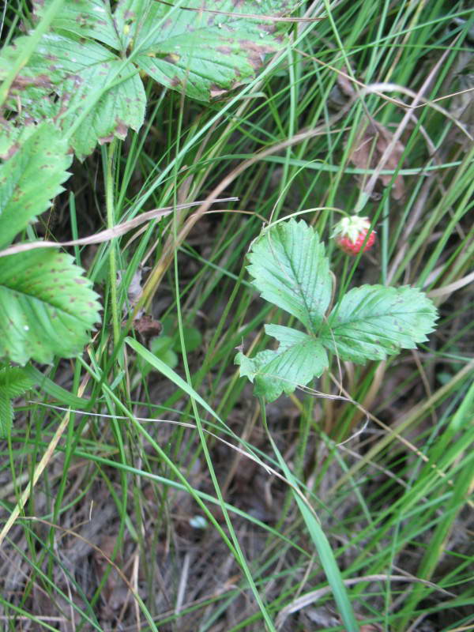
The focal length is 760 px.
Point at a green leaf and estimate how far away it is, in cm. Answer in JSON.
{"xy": [90, 90], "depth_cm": 20.8}
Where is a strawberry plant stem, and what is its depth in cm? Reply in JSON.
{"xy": [113, 241], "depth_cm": 20.1}
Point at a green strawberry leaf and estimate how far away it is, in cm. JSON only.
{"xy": [378, 322], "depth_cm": 21.0}
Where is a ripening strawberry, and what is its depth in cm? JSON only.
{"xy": [353, 234], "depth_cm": 22.1}
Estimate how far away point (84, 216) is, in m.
0.26
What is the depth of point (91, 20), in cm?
21.0
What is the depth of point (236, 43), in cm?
21.4
